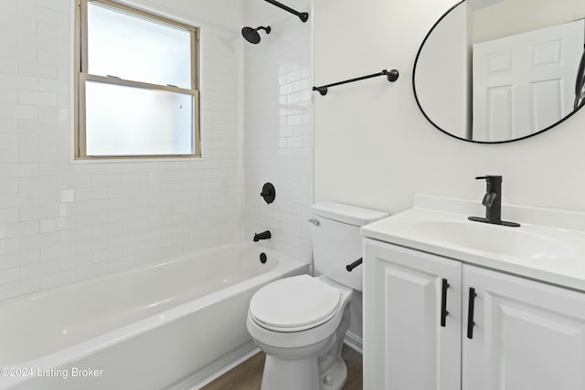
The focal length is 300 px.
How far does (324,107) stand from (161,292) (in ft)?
5.66

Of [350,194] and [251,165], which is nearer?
[350,194]

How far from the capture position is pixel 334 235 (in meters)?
1.61

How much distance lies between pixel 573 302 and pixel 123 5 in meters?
2.66

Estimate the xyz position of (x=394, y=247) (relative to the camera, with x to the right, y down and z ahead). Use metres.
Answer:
(0.36, 0.18, 1.03)

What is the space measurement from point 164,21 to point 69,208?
146 centimetres

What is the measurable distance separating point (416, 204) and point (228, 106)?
5.73 ft

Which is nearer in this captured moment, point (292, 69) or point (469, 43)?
point (469, 43)

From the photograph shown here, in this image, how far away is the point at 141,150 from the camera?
7.02 feet

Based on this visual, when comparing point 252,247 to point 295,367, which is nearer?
point 295,367

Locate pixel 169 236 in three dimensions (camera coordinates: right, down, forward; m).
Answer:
(-0.93, 0.31, 2.23)

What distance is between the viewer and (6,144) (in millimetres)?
1576

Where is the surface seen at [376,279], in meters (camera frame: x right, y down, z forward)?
(0.31, 0.31, 1.09)

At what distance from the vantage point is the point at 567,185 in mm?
1084

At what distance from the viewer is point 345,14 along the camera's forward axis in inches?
68.4

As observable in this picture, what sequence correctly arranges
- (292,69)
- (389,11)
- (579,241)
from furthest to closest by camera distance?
1. (292,69)
2. (389,11)
3. (579,241)

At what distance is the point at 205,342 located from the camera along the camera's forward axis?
1550 millimetres

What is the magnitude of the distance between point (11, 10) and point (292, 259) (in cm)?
215

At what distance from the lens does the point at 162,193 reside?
218 cm

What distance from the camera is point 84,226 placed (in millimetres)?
1858

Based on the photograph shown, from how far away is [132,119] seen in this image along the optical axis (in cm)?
209

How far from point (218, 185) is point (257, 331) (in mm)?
1461

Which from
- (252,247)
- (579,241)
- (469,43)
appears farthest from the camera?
(252,247)
